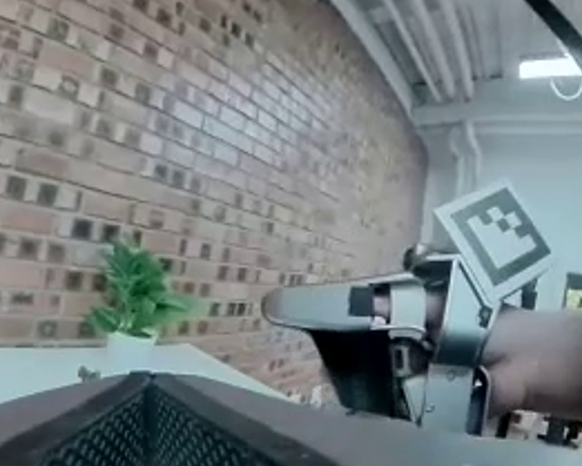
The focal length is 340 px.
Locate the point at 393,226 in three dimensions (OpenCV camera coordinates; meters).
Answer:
(0.758, -0.046, 2.652)

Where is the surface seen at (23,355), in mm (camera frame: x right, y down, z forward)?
(-514, 268, 510)

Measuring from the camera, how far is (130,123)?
2.325ft

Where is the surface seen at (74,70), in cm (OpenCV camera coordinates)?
(-43.5, -36.2, 56.8)

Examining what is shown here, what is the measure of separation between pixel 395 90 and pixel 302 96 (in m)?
1.456

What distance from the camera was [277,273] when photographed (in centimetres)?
134.0

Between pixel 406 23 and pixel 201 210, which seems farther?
pixel 406 23

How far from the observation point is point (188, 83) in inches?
33.59

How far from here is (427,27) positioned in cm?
193.8

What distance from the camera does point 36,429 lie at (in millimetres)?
59

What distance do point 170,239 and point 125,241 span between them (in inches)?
5.64

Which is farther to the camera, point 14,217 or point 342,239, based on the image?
point 342,239

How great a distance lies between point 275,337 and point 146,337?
818mm

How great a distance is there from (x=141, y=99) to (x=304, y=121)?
31.56 inches

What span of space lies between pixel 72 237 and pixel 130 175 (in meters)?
0.211

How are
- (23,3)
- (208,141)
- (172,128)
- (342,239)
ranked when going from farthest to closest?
(342,239) → (208,141) → (172,128) → (23,3)

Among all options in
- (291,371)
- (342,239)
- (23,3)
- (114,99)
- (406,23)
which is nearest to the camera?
(23,3)

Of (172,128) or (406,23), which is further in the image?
(406,23)

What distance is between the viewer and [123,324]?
0.615m

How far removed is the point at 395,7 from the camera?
70.81 inches

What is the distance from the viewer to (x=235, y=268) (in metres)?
1.111

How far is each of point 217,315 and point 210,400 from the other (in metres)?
1.016

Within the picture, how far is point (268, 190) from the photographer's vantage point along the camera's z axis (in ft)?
4.015
